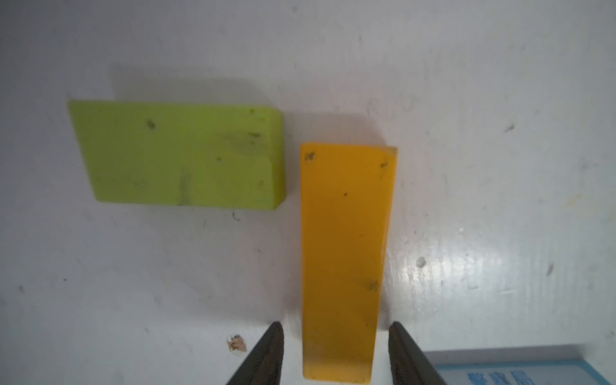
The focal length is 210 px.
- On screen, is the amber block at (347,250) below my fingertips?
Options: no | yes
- no
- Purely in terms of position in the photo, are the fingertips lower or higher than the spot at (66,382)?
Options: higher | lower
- higher
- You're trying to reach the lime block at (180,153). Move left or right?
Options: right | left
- left
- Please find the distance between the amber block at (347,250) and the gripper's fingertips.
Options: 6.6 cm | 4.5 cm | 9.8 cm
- 4.5 cm
